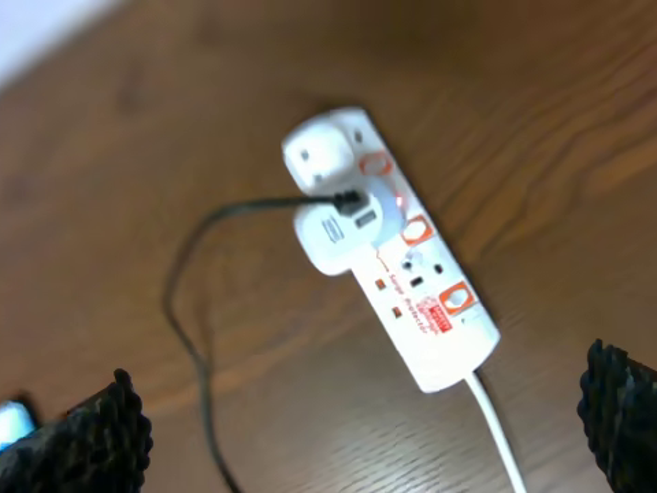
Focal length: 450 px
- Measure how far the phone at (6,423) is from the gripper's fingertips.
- roughly 42.5 centimeters
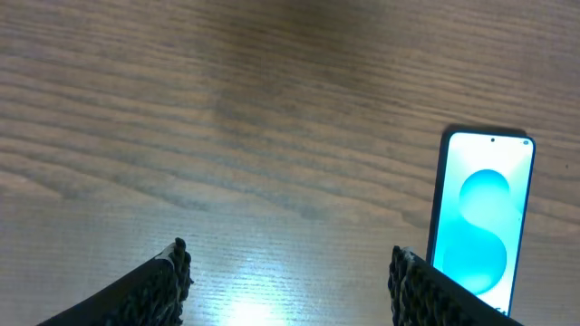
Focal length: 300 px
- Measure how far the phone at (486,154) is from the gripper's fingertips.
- roughly 20.0 centimeters
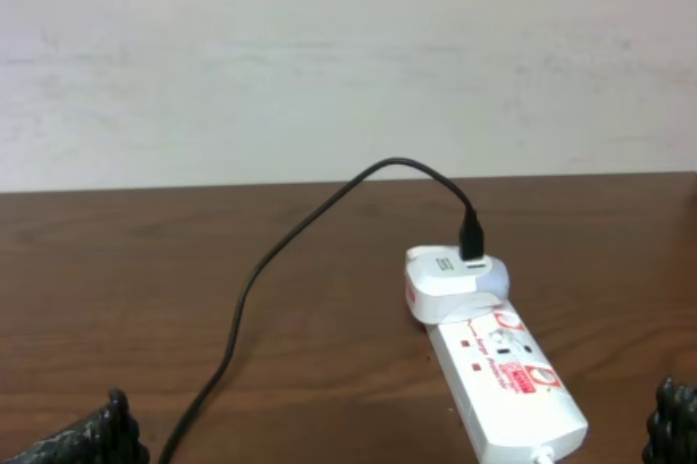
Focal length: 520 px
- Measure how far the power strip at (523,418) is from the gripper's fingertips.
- roughly 21.5 centimeters
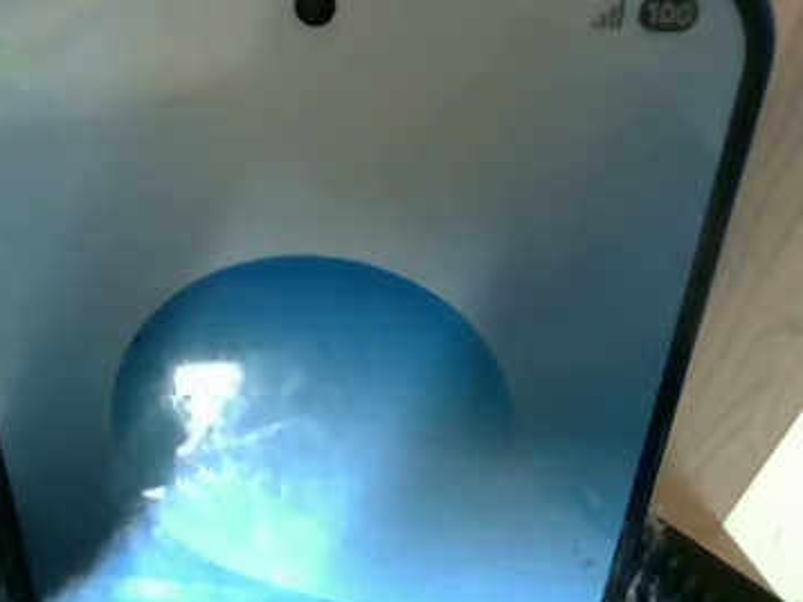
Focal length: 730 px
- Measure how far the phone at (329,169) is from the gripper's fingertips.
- roughly 5.4 centimeters
